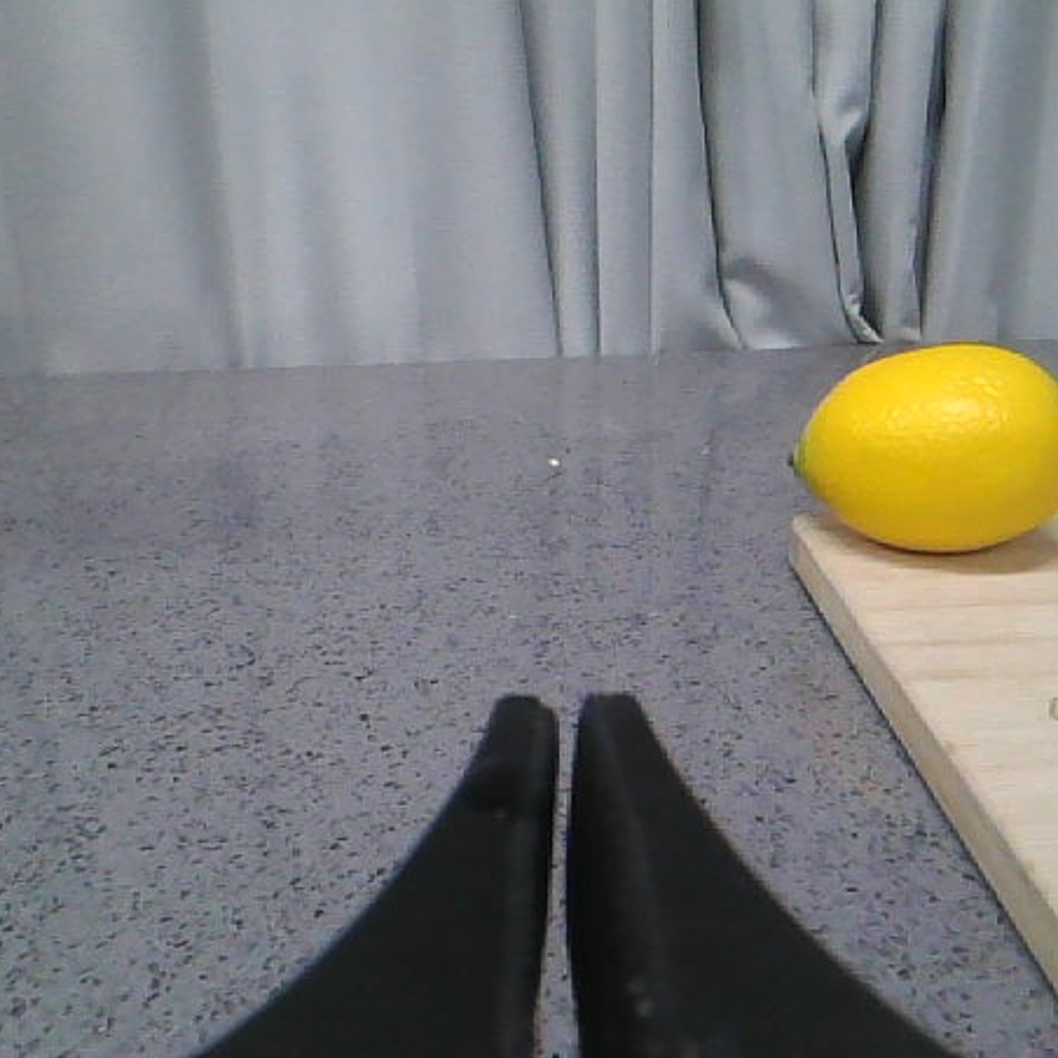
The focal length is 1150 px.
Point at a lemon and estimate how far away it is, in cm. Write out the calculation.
Location: (944, 450)
Endpoints: (861, 534), (1033, 362)
Apparent size = sqrt((1033 - 861)^2 + (534 - 362)^2) = 243 px
Real size: about 7.4 cm
Depth = focal length * real size / apparent size = 1150 * 7.4 / 243 = 35.0 cm
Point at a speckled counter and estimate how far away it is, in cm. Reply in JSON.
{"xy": [284, 591], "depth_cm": 40.5}
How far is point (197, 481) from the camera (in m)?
0.513
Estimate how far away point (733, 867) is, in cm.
7.7
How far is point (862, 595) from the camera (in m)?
0.348
